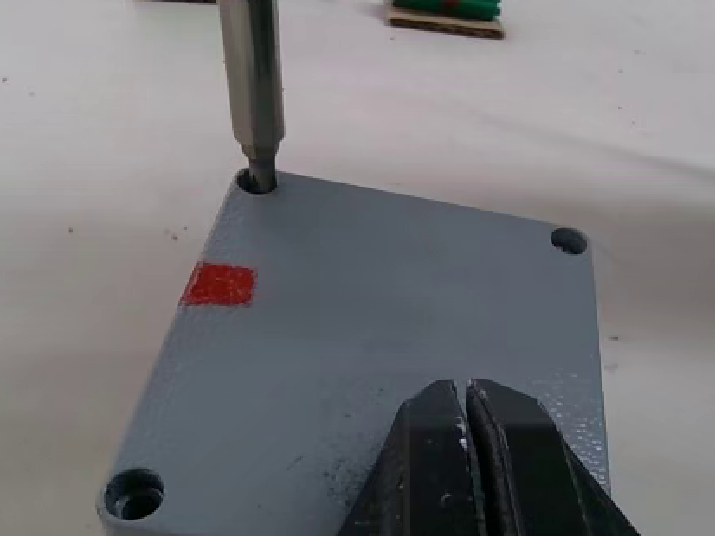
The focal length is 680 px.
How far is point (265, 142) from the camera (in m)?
0.121
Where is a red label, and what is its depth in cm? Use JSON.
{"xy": [217, 284], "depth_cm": 11.5}
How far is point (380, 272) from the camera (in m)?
0.123
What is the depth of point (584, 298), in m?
0.120
